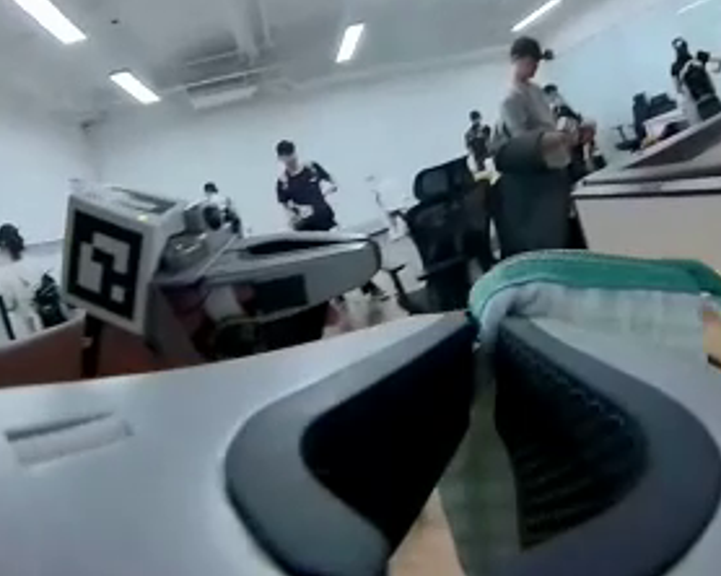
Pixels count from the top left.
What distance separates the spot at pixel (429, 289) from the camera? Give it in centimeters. 197.5cm
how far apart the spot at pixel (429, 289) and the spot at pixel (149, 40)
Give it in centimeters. 444.4cm
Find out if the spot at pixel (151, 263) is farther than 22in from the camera no
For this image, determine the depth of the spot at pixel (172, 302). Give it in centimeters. 23.6cm
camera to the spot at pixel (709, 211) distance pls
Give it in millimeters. 508mm
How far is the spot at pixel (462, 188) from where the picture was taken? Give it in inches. 71.2in
